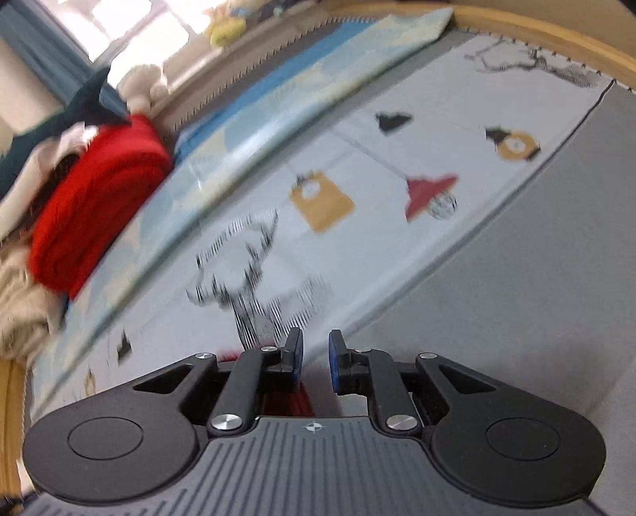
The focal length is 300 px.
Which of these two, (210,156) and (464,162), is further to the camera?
(210,156)

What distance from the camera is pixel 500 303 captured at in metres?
0.215

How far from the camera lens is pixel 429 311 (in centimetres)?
24.5

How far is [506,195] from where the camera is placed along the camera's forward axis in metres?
0.256

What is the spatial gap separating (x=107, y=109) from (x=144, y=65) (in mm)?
438

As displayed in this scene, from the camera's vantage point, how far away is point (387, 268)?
288mm

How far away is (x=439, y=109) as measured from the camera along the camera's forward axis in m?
0.365

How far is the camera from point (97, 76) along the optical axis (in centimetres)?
52.4

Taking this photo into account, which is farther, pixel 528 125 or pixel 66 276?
pixel 66 276

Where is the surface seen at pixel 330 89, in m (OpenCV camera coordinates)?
(0.029, -0.361, 0.524)

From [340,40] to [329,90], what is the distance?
384mm

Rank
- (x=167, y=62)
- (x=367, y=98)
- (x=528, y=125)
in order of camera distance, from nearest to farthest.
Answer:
(x=528, y=125), (x=367, y=98), (x=167, y=62)

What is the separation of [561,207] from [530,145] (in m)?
0.098

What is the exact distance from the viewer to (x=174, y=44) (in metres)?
1.341

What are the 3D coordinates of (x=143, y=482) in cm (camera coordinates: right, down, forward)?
(-3.0, 3.7, 3.5)

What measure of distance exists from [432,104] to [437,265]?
0.278 meters

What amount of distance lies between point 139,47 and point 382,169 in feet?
6.493

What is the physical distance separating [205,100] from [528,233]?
3.906 ft

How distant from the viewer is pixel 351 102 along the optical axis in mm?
480

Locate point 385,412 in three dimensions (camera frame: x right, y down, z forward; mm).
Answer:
(16, 33, 62)

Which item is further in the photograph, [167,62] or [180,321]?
[167,62]

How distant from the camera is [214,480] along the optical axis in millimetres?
40

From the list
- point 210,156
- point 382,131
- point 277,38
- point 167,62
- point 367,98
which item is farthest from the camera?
point 167,62
